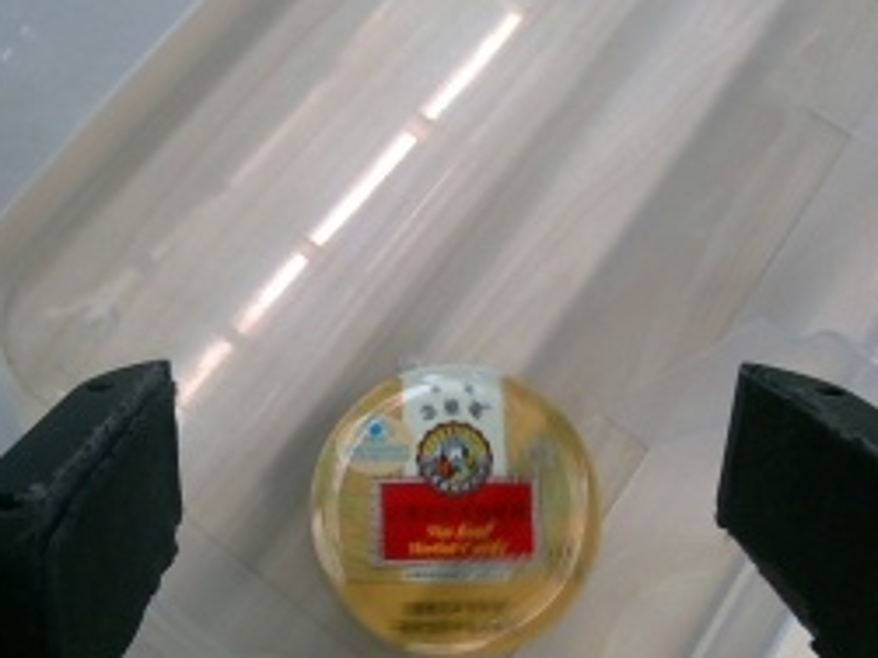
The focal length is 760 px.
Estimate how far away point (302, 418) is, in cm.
21.3
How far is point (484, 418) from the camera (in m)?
0.186
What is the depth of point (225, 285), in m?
0.222
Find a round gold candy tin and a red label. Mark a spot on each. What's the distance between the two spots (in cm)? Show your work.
Round gold candy tin: pixel (452, 477), depth ≈ 18.3 cm
Red label: pixel (439, 526), depth ≈ 18.1 cm
Difference in the image plane ≈ 1.2 cm
Depth difference = 18.3 − 18.1 = 0.2 cm
Distance = √(difference in the image plane² + depth difference²) = √(1.2² + 0.2²) = 1.2 cm
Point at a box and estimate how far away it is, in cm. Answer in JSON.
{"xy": [610, 166], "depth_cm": 23.4}
